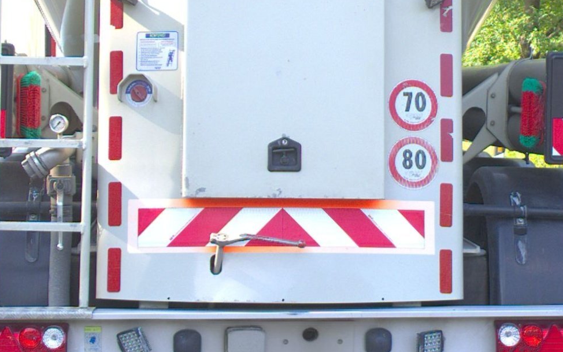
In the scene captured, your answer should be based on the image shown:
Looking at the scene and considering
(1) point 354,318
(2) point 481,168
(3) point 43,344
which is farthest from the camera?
(1) point 354,318

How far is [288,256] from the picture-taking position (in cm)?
715

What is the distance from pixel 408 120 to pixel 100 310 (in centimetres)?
131

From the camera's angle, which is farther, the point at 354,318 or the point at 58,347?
the point at 354,318

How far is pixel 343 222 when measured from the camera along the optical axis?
23.5ft

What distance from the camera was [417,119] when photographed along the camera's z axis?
7.28 m

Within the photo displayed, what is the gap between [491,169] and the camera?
896cm

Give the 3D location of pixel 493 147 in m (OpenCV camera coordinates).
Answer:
(0.91, -0.12, 8.49)

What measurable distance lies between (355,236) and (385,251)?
0.12 metres

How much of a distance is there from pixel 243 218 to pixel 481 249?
170 cm

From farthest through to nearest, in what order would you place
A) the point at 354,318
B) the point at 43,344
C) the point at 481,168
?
the point at 354,318
the point at 481,168
the point at 43,344

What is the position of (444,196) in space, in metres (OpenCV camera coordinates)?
(0.60, 0.08, 7.30)

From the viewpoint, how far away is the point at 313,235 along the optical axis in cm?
715

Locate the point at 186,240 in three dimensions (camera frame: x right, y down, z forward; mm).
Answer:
(-338, 229, 7126)

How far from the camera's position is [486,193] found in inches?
311

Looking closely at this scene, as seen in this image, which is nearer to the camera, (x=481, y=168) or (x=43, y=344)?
(x=43, y=344)

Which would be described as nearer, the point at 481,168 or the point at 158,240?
the point at 158,240

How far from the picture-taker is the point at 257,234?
715 cm

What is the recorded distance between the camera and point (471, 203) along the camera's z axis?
7.21 m

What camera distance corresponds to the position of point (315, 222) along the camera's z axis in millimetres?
7152

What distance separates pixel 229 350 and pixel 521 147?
196 cm

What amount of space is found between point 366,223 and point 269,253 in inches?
14.5

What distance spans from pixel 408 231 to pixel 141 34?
1236 millimetres
